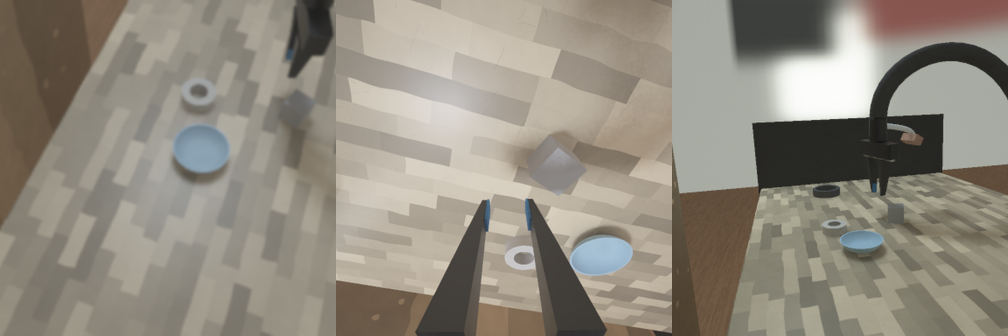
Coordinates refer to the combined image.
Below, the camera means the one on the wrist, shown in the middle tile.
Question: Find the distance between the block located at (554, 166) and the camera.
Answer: 169 millimetres.

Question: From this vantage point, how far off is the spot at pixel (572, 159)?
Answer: 165 millimetres.

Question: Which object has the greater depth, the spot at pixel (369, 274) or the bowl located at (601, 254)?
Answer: The spot at pixel (369, 274).

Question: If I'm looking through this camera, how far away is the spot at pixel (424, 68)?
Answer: 167 millimetres.

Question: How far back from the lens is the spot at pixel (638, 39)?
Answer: 152 millimetres.

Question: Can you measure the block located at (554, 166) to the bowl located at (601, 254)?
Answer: 217 millimetres.

